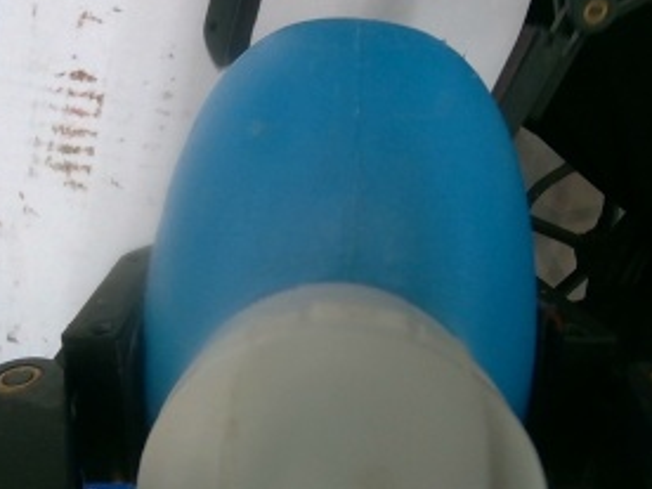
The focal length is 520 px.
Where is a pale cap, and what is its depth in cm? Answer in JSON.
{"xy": [341, 424], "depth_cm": 5.7}
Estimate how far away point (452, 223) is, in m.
0.077
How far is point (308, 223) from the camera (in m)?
0.077
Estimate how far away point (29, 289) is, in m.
0.343
